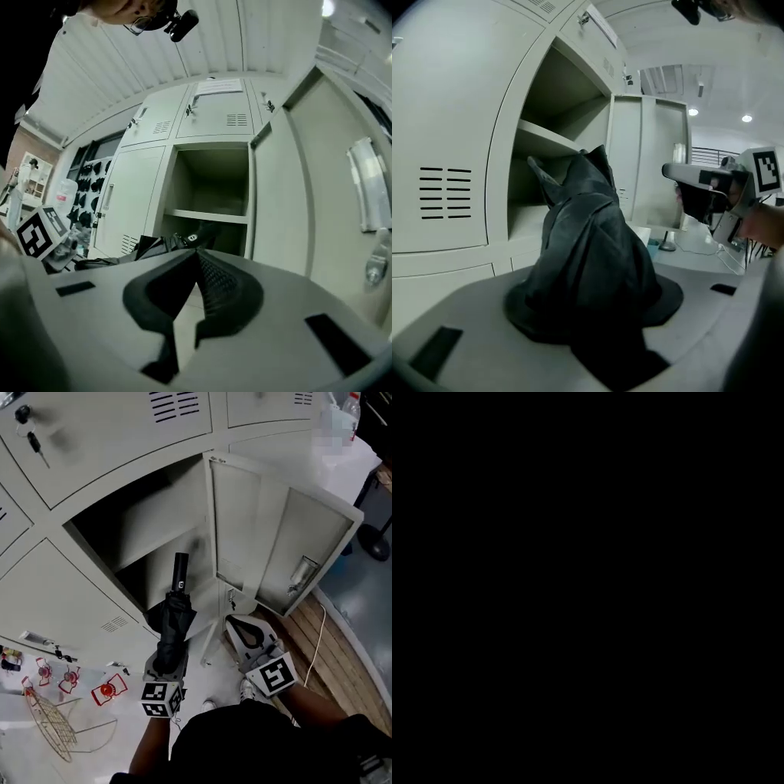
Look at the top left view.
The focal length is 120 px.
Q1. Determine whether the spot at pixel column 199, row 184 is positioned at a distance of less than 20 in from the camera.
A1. No.

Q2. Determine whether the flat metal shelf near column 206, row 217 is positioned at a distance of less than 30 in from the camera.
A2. Yes.

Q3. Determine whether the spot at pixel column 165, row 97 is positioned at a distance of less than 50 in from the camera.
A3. Yes.

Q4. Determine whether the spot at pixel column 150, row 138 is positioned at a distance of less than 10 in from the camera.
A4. No.

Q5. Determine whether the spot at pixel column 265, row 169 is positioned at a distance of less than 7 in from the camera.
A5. No.

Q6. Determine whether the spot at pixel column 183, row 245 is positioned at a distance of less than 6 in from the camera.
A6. No.

